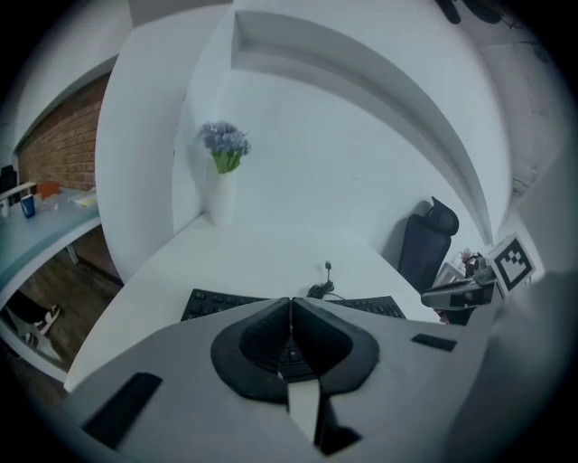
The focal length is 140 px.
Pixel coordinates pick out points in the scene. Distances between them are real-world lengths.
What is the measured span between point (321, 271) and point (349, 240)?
349 millimetres

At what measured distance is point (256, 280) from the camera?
26.7cm

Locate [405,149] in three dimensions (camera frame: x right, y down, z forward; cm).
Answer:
(54.3, -38.0, 47.7)

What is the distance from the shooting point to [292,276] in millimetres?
310

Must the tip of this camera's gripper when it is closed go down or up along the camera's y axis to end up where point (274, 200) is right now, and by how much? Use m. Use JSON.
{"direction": "up", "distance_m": 0.166}

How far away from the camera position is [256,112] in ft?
1.218

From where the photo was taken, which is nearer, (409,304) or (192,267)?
(192,267)

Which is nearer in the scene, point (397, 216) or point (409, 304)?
point (409, 304)

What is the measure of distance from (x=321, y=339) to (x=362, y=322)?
0.089 feet

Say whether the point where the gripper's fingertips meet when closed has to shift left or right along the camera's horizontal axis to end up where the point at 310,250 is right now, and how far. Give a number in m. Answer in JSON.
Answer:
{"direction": "right", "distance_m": 0.057}

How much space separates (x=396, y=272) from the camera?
0.461 metres

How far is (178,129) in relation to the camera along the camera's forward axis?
224 mm

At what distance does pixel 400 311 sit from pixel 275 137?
62.9 centimetres

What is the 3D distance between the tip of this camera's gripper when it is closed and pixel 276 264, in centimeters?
22.9

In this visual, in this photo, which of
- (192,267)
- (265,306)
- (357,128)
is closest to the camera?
(265,306)

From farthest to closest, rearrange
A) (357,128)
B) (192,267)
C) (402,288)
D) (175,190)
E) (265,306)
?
(357,128) → (402,288) → (175,190) → (192,267) → (265,306)

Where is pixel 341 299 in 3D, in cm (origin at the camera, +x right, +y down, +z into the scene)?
(11.4, 15.6, 27.3)

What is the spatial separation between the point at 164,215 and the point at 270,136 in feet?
1.358

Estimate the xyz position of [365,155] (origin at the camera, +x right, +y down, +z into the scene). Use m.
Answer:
(0.307, -0.302, 0.478)

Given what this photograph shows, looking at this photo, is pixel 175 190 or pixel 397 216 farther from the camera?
pixel 397 216

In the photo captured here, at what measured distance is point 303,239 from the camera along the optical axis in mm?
501

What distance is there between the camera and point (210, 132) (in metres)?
0.286

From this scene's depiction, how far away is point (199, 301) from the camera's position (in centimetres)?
16.6

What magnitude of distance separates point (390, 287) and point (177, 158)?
71.2cm

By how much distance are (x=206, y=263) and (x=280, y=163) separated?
39.4 centimetres

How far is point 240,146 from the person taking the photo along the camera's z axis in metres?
0.317

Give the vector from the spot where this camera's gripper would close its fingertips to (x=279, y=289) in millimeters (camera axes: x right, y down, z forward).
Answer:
(-30, 68, 152)
